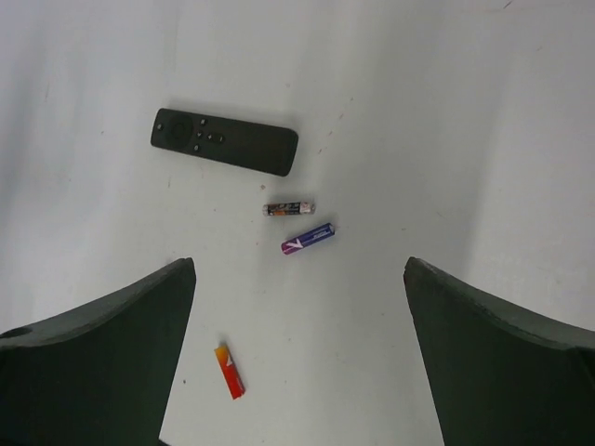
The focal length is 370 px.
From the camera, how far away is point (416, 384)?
9.83 inches

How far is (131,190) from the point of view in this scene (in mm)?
372

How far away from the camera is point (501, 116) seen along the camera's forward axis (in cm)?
23.7

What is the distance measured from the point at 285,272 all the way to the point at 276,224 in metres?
0.040

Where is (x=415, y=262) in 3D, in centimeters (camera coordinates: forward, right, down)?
(14.0, 4.4, 1.4)

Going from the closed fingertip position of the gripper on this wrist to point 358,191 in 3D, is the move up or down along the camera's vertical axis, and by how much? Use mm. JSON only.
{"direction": "up", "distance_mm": 42}

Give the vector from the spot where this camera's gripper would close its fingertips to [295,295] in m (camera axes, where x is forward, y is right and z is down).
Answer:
(0.141, -0.004, 0.039)

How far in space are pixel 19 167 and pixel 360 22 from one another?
450 millimetres

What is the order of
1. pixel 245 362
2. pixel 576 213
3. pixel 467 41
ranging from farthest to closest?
pixel 245 362
pixel 467 41
pixel 576 213

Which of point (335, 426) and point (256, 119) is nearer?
point (335, 426)

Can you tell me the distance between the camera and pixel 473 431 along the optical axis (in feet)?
0.302

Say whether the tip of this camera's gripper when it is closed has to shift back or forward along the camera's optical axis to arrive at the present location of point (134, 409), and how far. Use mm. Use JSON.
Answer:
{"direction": "back", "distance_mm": 53}

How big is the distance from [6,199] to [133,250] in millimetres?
240

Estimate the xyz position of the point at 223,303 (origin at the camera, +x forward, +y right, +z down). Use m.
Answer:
(0.317, -0.068, 0.068)

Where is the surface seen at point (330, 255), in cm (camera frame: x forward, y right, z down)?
(28.0, 2.2, 2.3)

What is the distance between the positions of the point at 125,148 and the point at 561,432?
409mm

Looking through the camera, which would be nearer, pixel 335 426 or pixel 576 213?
pixel 576 213

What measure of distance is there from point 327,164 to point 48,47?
411mm

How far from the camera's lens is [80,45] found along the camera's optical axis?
42.3cm

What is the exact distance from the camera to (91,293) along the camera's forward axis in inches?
15.21

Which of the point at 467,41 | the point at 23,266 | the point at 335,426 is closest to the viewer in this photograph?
the point at 467,41

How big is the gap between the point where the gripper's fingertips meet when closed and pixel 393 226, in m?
0.132

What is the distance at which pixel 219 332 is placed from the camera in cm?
31.6

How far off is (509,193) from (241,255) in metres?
0.207

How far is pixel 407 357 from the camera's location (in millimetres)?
253

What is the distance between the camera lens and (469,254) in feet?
0.787

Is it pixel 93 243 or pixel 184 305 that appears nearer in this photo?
pixel 184 305
